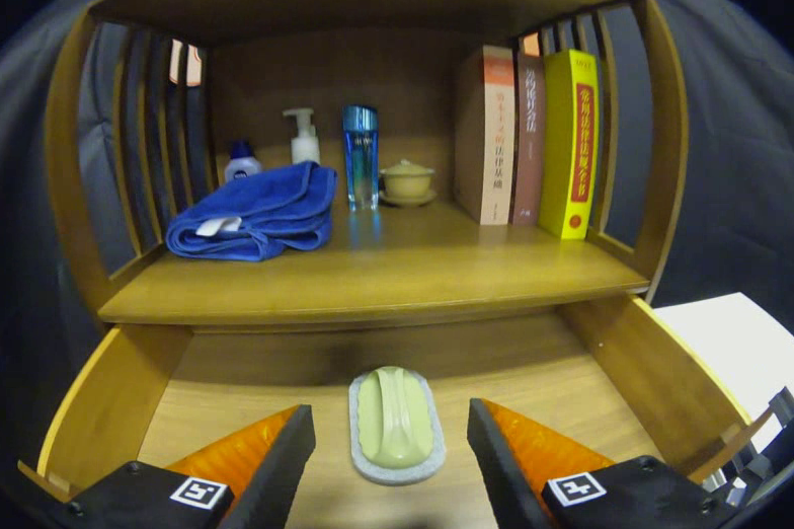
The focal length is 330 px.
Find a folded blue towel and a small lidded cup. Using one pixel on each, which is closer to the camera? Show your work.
Folded blue towel: pixel (257, 211), depth ≈ 32.1 cm
Small lidded cup: pixel (407, 181), depth ≈ 46.1 cm
Depths: 32.1 < 46.1
Closer: folded blue towel
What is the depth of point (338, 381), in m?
0.327
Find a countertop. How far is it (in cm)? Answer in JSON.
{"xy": [379, 282], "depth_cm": 27.3}
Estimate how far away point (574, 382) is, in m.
0.301
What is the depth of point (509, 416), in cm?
12.5
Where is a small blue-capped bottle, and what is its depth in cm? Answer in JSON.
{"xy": [241, 162], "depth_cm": 45.8}
